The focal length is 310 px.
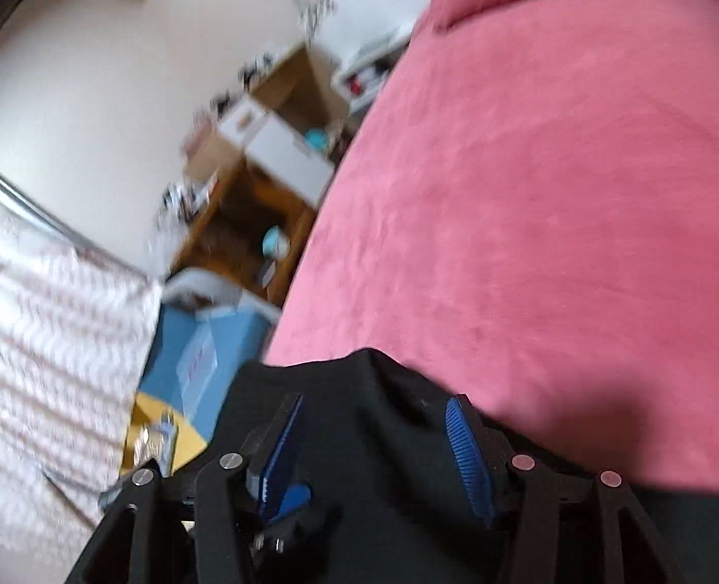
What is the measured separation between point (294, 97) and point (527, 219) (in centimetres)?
212.0

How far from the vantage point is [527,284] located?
200 mm

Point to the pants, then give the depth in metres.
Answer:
[326, 375], 0.283 metres

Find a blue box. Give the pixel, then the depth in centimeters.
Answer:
[199,348], 104.4 centimeters

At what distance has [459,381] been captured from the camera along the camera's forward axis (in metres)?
0.203

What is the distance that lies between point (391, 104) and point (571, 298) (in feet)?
1.869

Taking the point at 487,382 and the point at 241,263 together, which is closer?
the point at 487,382

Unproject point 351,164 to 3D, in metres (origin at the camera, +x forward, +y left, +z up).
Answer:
(0.528, 0.015, 0.226)

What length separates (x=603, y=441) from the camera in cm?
11.8

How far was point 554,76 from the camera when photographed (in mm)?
282

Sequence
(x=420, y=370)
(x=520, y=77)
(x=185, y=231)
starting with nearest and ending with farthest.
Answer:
(x=420, y=370) → (x=520, y=77) → (x=185, y=231)

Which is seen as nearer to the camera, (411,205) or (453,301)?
(453,301)

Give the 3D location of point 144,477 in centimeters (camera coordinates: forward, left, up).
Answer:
(6.2, 6.2, -5.0)

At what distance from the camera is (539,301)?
189 millimetres

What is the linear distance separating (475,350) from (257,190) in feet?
4.288

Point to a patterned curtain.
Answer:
(36, 329)

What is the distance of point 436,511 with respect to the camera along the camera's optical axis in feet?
0.494

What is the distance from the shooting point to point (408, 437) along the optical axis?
19.3cm

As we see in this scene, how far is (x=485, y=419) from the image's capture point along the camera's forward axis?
6.89 inches

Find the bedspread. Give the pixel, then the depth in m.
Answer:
(556, 216), 0.206 m

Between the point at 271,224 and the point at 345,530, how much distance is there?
1.595 m
